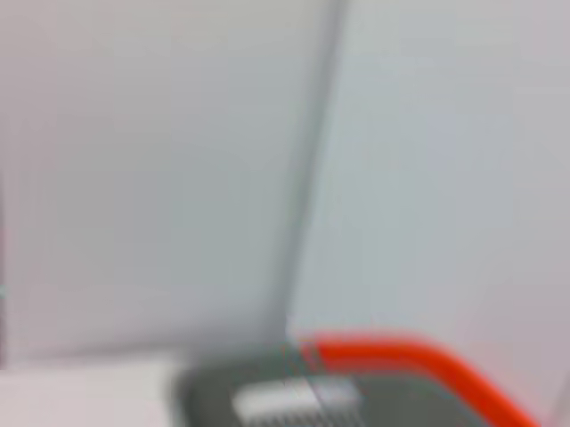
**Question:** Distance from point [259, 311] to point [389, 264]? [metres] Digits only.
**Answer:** 0.226

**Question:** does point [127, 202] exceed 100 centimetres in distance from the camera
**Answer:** no

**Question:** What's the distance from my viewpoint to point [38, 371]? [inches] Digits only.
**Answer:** 22.7

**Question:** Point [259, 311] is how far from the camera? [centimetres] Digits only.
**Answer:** 71.9

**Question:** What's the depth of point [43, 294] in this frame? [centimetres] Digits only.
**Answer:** 58.5

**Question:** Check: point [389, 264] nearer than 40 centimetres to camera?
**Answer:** no

